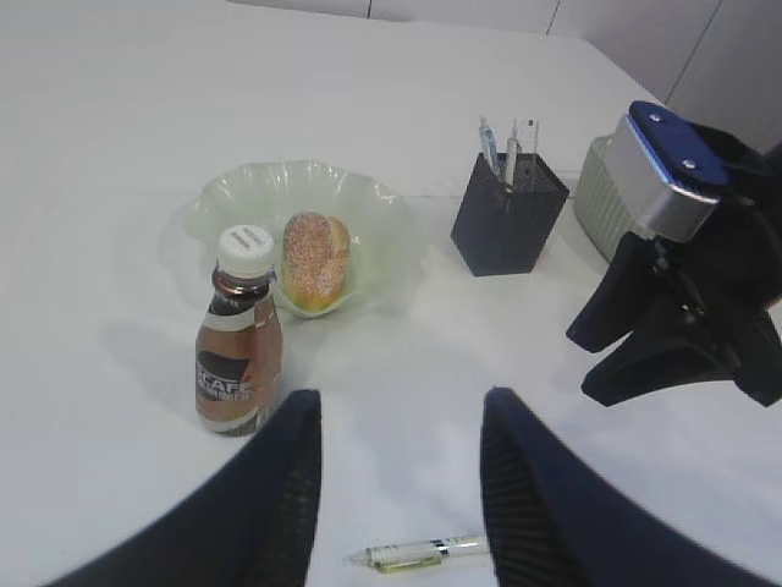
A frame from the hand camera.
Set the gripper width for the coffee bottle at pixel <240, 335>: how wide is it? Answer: Something like 5.0 centimetres.
